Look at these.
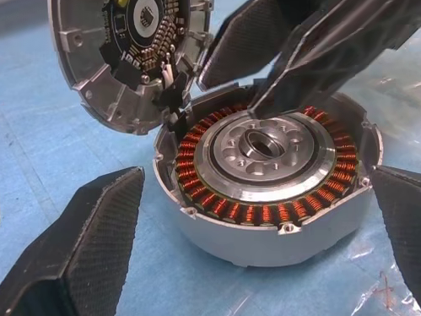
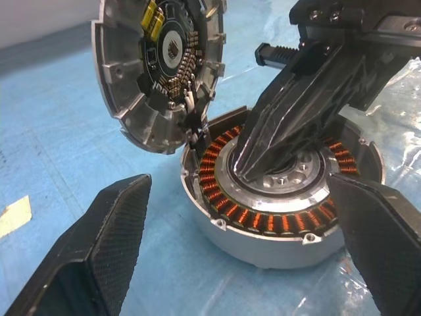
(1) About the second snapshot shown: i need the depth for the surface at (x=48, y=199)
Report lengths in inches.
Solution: About 7.0 inches
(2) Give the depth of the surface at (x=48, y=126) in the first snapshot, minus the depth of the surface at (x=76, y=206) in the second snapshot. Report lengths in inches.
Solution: 2.9 inches
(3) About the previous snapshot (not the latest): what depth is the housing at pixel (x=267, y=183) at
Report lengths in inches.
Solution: About 5.0 inches
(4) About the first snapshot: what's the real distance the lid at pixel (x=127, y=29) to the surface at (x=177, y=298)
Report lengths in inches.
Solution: About 4.2 inches
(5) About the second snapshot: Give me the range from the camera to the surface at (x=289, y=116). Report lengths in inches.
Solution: About 4.2 inches
